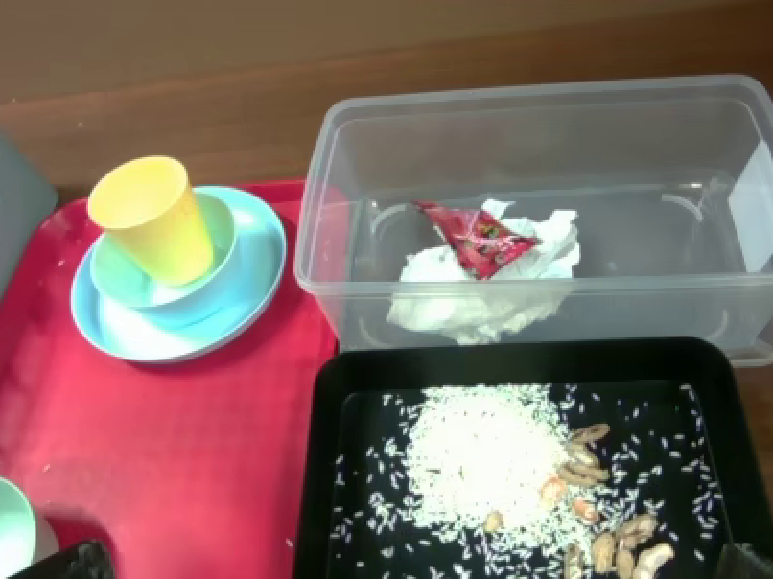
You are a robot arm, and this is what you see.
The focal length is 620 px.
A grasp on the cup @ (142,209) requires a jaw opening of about 6.7 centimeters.
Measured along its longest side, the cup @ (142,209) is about 9.7 centimeters.
